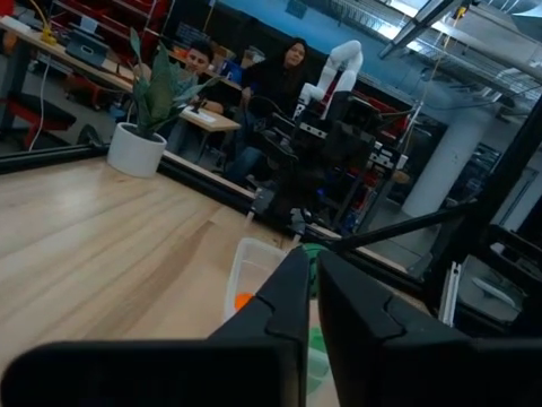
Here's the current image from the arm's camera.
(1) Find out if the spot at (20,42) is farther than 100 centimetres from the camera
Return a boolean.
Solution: true
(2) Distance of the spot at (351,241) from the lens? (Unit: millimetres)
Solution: Looks like 769 millimetres.
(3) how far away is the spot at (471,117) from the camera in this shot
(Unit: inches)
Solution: It's roughly 179.6 inches from the lens.
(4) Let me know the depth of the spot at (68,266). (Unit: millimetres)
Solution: 388 millimetres, roughly.
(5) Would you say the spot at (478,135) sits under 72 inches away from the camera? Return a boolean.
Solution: false
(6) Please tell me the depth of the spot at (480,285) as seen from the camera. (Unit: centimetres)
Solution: The camera is 429.0 centimetres from the spot at (480,285).
